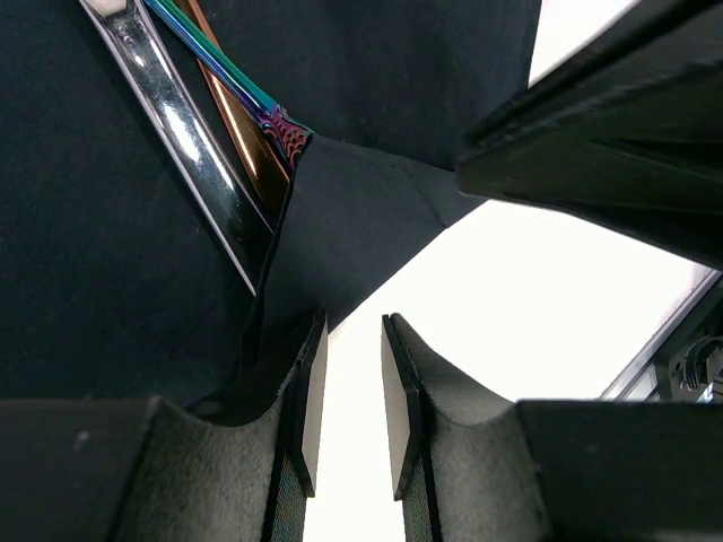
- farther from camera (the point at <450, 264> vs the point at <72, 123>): point at <450, 264>
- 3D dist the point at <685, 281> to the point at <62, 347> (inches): 14
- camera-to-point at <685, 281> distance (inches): 12
